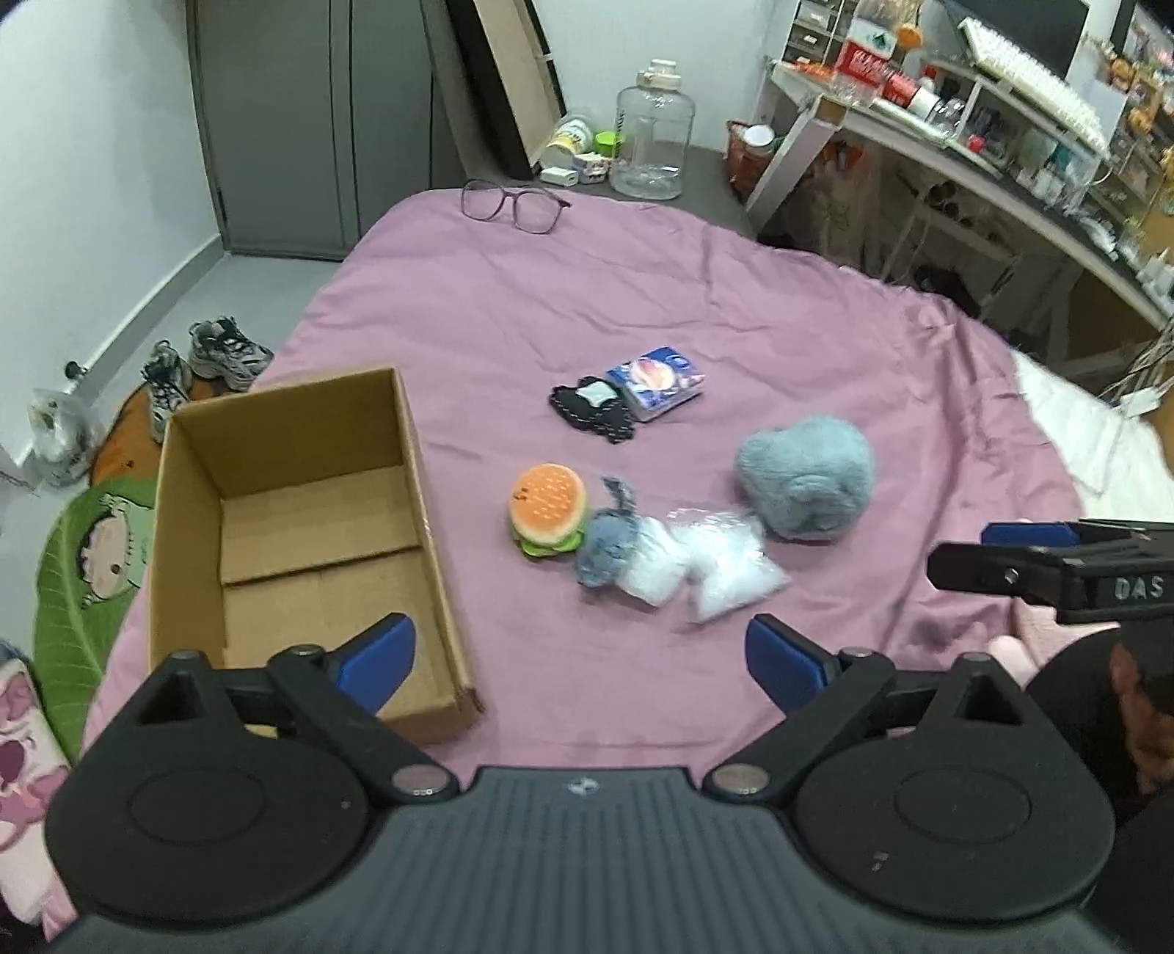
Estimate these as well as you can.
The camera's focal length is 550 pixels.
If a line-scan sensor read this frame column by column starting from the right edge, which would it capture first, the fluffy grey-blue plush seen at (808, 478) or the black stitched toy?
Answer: the fluffy grey-blue plush
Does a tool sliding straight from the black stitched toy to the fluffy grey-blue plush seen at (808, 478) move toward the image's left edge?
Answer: no
